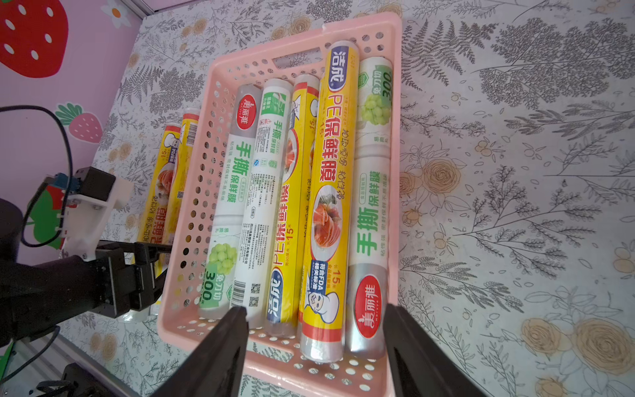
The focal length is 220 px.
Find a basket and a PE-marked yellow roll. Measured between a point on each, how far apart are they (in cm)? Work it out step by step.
Basket: at (356, 376), depth ≈ 18.6 cm
PE-marked yellow roll: at (325, 261), depth ≈ 20.8 cm
Difference in the image plane ≈ 8.8 cm
Depth difference = 20.8 - 18.6 = 2.2 cm
Straight-line distance = √(difference in the image plane² + depth difference²) = √(8.8² + 2.2²) = 9.1 cm
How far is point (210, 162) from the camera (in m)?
0.31
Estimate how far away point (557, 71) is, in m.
0.24
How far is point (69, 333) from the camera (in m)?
0.42
